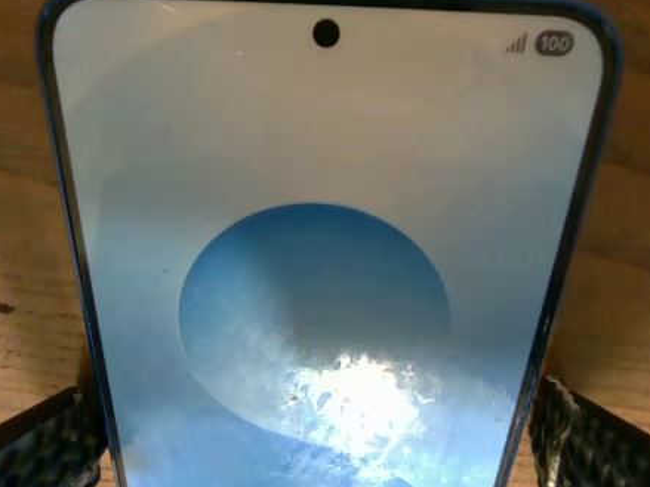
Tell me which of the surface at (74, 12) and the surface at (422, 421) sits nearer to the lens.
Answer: The surface at (74, 12).
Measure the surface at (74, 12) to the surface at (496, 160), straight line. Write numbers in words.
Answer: Six centimetres.
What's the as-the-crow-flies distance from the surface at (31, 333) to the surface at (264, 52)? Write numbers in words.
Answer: Seven centimetres.
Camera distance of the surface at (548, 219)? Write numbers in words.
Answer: Seven centimetres.
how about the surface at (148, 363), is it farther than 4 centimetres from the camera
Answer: Yep.
